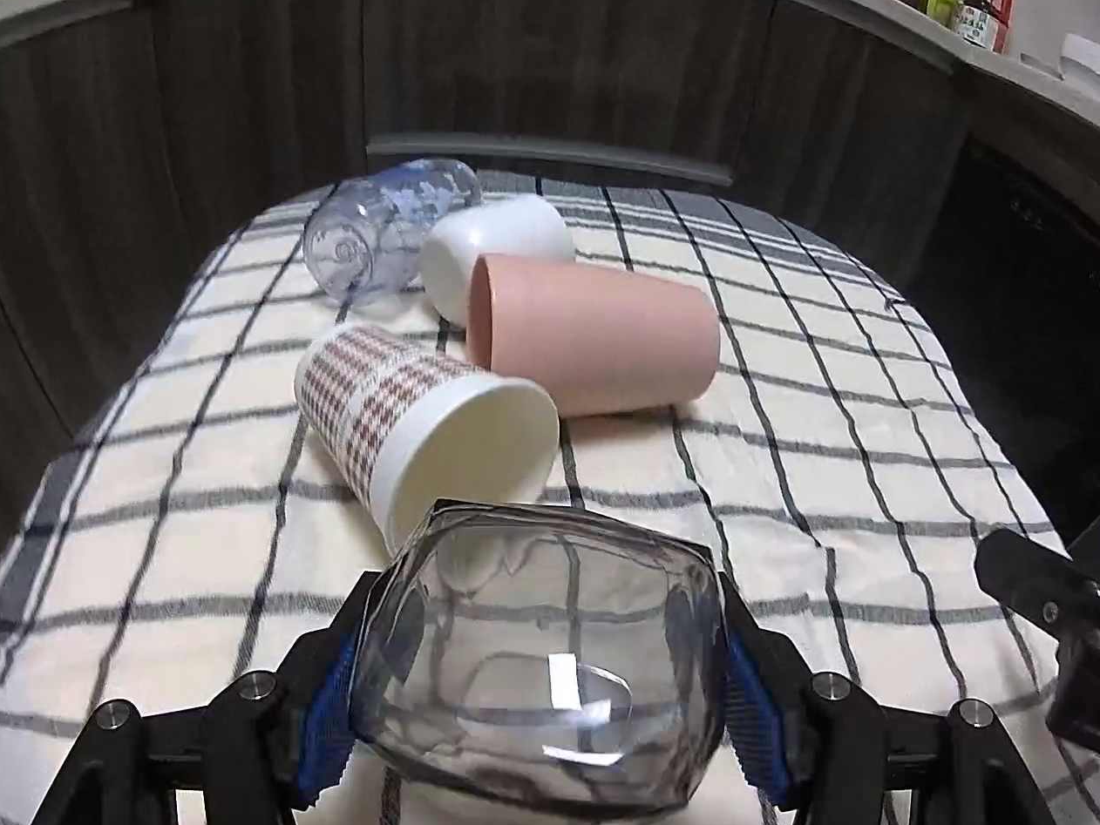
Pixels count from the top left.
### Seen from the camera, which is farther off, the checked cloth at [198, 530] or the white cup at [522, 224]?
I think the white cup.

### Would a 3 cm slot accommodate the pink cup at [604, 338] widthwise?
No

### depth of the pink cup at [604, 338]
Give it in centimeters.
It's 21.0 cm away.

